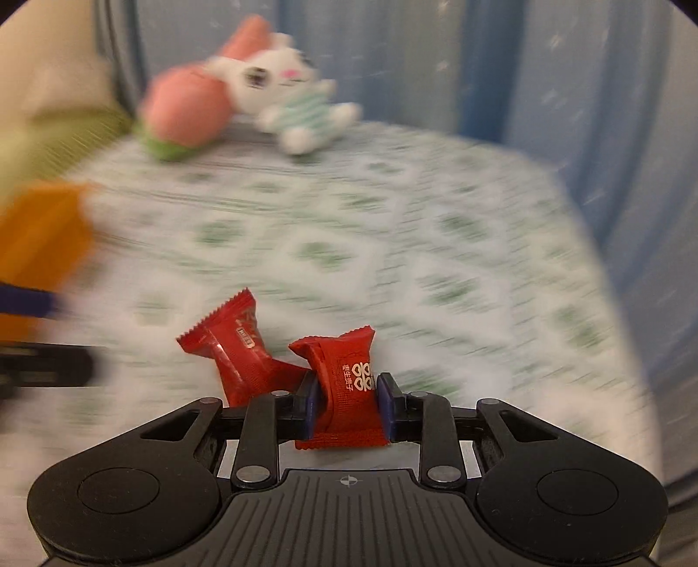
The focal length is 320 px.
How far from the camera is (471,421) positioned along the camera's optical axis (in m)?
0.08

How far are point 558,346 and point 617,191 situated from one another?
0.49m

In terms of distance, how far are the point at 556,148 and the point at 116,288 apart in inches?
25.32

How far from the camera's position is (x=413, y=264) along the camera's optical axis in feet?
0.78

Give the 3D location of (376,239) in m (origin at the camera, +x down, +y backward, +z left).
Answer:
(-0.049, -0.256, -0.023)

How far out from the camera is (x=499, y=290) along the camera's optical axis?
8.63 inches

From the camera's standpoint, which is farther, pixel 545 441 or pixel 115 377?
pixel 115 377

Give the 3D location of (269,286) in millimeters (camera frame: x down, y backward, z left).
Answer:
(-11, -221, 54)

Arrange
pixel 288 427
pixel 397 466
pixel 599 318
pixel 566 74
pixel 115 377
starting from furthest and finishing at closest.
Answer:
pixel 566 74
pixel 599 318
pixel 115 377
pixel 397 466
pixel 288 427

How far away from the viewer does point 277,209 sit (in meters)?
0.29

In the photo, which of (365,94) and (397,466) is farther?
(365,94)

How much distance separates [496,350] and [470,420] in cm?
11.5

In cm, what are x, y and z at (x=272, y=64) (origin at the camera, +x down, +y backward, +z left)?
(-28.8, -31.2, 9.1)

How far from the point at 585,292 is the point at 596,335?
4.5 cm

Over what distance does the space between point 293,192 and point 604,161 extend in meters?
0.54

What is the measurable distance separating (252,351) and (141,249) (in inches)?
8.50

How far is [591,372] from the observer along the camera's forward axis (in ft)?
0.55

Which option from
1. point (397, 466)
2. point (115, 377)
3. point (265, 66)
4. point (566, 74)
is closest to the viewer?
point (397, 466)

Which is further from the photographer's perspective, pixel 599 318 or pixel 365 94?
pixel 365 94

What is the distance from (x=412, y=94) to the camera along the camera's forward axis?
0.47 m

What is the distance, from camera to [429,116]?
1.532ft

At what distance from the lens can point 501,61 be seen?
0.40 m

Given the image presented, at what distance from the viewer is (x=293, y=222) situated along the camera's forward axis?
272mm
